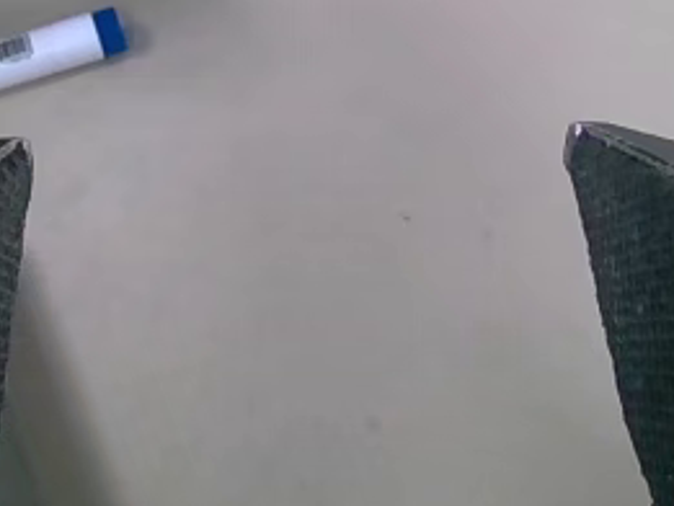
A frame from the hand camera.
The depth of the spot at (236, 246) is 24.2 centimetres.
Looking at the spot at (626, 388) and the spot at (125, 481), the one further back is the spot at (125, 481).
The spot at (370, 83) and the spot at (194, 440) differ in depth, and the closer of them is the spot at (194, 440).
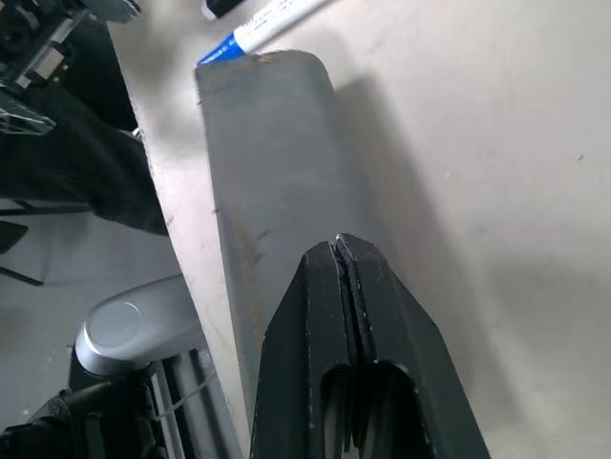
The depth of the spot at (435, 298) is 14.0 centimetres.
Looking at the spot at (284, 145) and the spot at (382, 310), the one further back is the spot at (284, 145).
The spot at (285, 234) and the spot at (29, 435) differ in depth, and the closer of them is the spot at (285, 234).
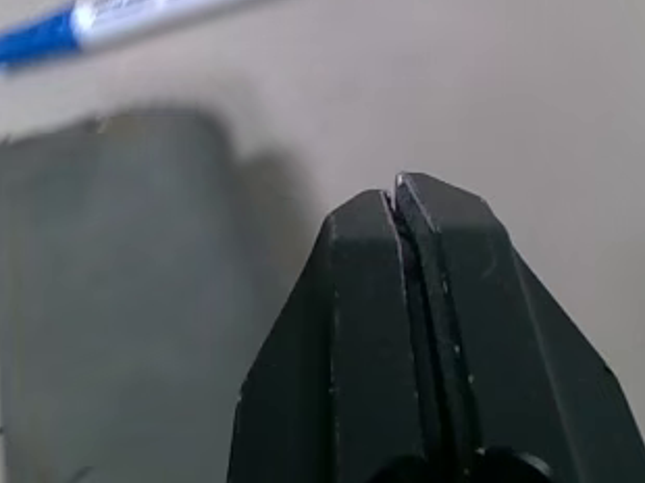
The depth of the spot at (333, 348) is 6.8 centimetres.
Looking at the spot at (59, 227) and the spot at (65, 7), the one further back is the spot at (65, 7).
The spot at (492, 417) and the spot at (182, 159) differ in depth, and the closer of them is the spot at (492, 417).
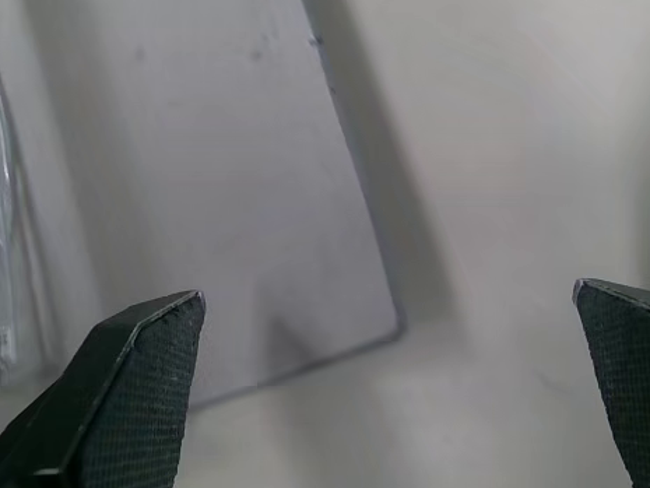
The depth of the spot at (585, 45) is 16.1 centimetres.
